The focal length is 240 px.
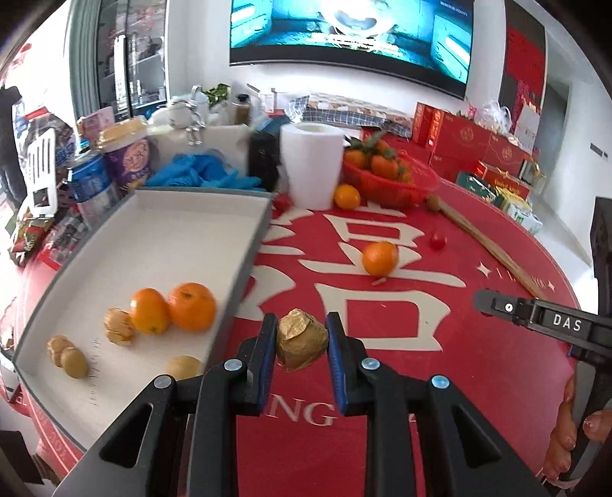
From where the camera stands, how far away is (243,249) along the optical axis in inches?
9.06

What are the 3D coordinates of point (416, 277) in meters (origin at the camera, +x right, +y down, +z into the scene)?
(0.119, 0.016, 0.219)

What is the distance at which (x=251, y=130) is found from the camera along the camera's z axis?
0.886 ft

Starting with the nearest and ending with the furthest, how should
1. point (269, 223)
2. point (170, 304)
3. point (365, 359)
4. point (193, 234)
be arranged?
point (365, 359) < point (170, 304) < point (193, 234) < point (269, 223)

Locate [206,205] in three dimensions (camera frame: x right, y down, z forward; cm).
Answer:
(-11.4, -6.7, 26.5)

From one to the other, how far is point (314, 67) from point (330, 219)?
5.622ft

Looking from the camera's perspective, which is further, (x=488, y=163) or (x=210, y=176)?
(x=488, y=163)

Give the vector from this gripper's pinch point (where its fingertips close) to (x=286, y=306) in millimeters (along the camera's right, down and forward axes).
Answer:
(-11, 2, 58)

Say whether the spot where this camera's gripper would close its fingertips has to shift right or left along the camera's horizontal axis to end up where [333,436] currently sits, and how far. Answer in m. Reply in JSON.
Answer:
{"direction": "right", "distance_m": 0.021}

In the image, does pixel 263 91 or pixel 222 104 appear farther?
pixel 263 91

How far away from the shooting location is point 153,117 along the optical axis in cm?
28.3

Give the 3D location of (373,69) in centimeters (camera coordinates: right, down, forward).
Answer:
(52.0, -137.3, 120.0)

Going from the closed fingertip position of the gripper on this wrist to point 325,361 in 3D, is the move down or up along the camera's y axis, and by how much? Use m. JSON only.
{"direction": "down", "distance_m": 0.036}

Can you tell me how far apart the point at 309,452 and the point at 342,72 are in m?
1.94

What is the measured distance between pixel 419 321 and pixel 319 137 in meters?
0.21

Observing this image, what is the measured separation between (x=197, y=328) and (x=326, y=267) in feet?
0.42

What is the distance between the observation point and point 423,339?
0.17 m

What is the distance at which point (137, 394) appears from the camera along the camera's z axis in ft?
0.38

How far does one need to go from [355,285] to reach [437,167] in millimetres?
1396

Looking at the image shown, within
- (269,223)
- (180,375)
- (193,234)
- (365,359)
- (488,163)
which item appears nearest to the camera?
(365,359)

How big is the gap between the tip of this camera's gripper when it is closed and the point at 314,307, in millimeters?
61

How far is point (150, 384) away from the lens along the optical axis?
6.1 centimetres

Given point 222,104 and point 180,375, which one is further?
point 222,104

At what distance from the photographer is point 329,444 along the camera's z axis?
0.11m

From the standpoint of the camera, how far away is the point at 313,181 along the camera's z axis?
26.9 centimetres

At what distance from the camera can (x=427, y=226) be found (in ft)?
0.94

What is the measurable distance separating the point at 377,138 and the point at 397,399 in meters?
0.33
